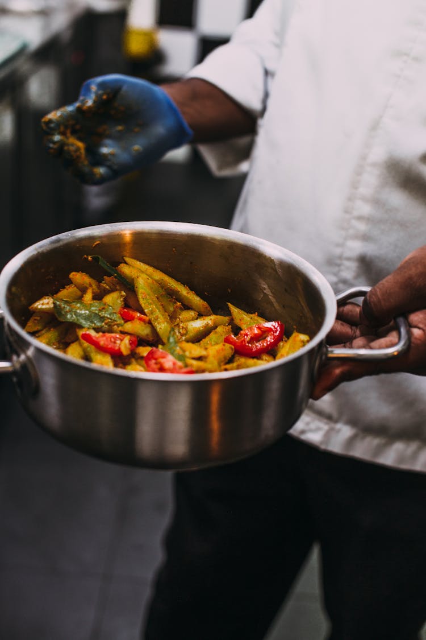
Looking at the blue latex glove, how wide is it?
A. 14.9 inches B. 1.8 inches C. 3.7 inches D. 7.4 inches
C
Is the green curry leaf @ (86,313) small enough across to fit a 0.31 inches opening?
A. Yes B. No
B
wondering how long the green curry leaf @ (86,313) is
A. 1.0 inches B. 2.1 inches C. 1.4 inches
B
Tell me how far into the scene the green curry leaf @ (86,313) sits, measured from the camera.
A. 30.4 inches B. 7.3 inches C. 62.0 inches D. 14.9 inches
A
From the image, estimate how long the curry dish really is.
A. 1.9 inches B. 8.4 inches C. 4.0 inches
B
Depth-wise, the blue latex glove or the curry dish: which comes first?
A. the blue latex glove B. the curry dish
B
